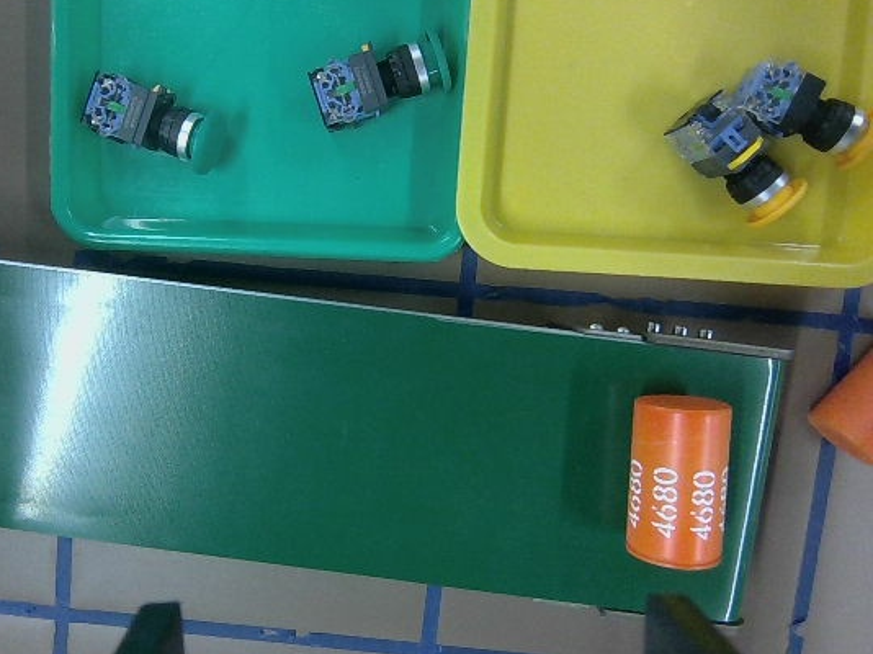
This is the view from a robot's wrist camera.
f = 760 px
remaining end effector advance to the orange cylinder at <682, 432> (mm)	225
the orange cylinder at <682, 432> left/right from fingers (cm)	right 15.4
